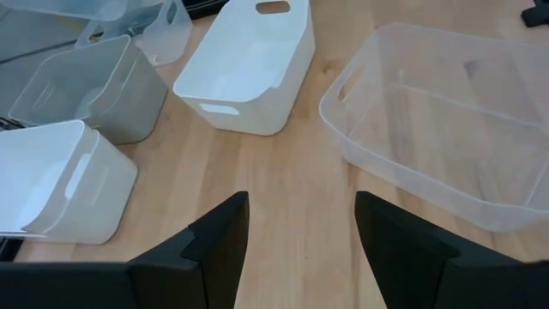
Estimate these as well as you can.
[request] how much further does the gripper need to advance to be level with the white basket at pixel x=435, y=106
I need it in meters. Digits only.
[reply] 0.222
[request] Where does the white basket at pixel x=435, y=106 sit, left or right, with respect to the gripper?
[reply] right
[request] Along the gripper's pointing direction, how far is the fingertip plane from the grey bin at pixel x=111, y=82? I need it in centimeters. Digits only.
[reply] 29.2
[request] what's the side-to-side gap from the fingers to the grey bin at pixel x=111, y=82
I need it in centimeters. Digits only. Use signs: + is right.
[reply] -23.7
